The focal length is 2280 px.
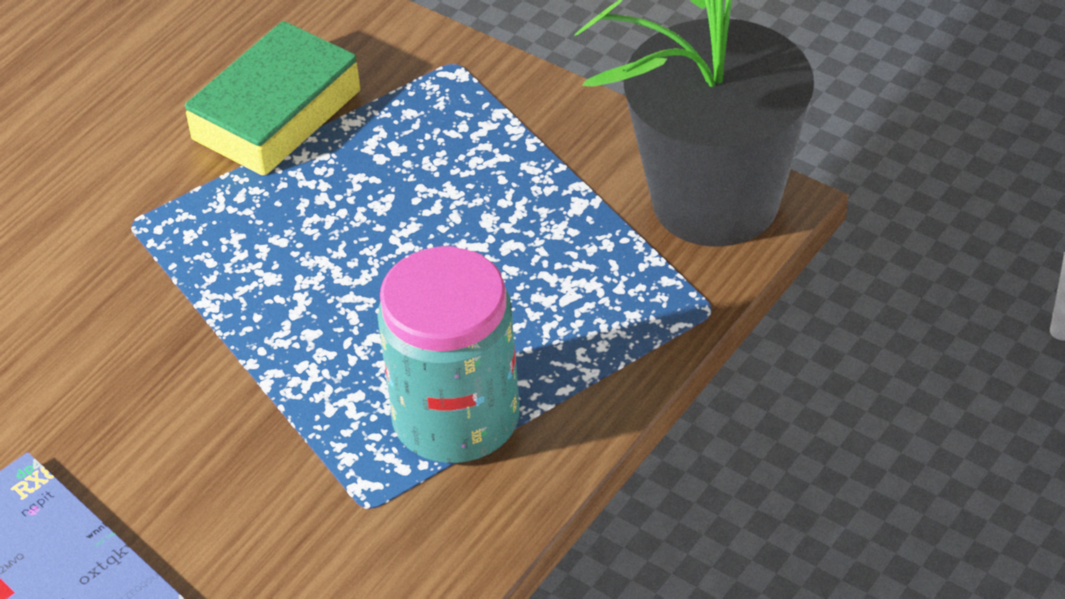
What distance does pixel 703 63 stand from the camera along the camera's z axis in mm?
1478

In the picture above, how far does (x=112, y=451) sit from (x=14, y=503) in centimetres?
7.4

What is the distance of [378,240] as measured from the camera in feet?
5.168

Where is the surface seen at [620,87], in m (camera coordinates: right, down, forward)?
(0.116, -0.280, 3.004)

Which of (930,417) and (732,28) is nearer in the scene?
(732,28)

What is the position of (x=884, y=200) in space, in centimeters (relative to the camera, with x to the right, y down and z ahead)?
(43.9, -12.3, 284.4)

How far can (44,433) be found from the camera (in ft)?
4.836

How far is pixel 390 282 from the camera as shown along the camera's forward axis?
1.381 meters

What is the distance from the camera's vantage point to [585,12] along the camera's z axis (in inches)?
122.37

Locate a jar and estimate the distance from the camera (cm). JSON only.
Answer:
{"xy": [449, 354], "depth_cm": 136.2}

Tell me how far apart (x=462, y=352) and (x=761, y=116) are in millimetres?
271

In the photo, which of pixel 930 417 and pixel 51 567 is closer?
pixel 51 567

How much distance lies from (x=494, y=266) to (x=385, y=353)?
0.086 m

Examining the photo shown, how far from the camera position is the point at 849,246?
2.794 meters

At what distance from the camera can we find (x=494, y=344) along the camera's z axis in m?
1.371

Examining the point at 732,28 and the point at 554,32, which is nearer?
the point at 732,28

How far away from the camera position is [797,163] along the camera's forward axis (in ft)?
9.499

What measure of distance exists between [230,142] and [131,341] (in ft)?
0.581
